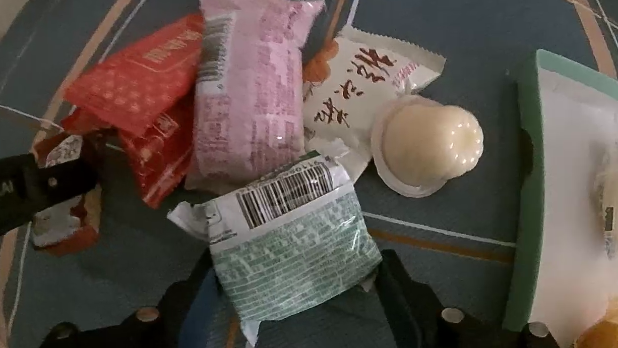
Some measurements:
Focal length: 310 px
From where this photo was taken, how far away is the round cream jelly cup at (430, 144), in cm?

Around 10.7 centimeters.

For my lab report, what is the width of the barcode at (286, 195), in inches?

It measures about 0.5 inches.

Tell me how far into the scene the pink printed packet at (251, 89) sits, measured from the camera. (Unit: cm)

It's about 12.2 centimeters away.

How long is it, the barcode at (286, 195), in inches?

Looks like 1.3 inches.

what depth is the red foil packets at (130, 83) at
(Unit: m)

The red foil packets at (130, 83) sits about 0.125 meters away.

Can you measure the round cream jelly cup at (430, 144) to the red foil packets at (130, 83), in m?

Around 0.131 meters.

